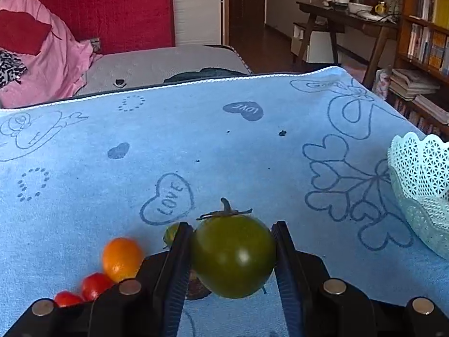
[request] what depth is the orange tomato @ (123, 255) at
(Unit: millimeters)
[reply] I'd estimate 222 mm.
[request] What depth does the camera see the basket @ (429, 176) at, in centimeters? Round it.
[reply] The basket @ (429, 176) sits about 32 cm away.
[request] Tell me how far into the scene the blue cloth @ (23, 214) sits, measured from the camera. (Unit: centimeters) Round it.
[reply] I'd say 28 cm.
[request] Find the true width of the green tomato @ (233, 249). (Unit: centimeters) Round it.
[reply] 3 cm
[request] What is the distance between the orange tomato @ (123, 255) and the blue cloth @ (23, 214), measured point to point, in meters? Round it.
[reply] Best guess: 0.16 m.
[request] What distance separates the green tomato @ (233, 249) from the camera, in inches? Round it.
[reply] It's roughly 4 in from the lens.
